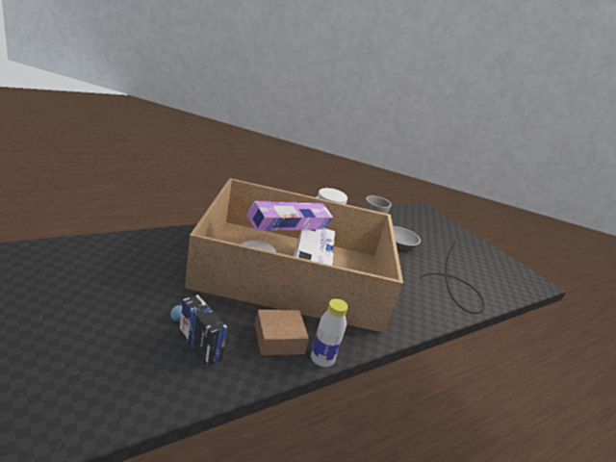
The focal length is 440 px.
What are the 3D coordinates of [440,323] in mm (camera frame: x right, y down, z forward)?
(279, 196, 936)

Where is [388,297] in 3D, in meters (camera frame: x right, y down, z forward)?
(0.151, 0.126, 0.834)

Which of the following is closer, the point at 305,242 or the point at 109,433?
the point at 109,433

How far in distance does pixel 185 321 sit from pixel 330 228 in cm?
48.2

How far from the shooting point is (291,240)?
1.11 m

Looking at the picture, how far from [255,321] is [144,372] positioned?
0.21m

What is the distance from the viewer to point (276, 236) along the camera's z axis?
1.11 meters

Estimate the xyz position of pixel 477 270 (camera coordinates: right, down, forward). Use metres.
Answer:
(0.452, 0.106, 1.182)

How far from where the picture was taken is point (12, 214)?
7.907 ft

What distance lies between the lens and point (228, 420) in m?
0.65

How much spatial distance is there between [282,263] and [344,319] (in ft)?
0.54

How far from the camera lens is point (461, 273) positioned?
1149mm

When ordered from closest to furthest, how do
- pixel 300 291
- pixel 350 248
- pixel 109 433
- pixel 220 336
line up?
pixel 109 433, pixel 220 336, pixel 300 291, pixel 350 248

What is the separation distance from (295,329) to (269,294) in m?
0.11

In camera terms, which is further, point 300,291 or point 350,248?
point 350,248

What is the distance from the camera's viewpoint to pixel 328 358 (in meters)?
0.75

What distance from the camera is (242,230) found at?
110.4 centimetres

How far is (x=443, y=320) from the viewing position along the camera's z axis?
3.109 feet

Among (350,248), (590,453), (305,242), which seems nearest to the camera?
(305,242)

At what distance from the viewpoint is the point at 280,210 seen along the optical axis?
0.93 m

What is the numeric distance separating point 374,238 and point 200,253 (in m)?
0.46

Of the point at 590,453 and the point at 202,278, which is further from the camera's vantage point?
the point at 590,453

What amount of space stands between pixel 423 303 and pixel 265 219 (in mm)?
401
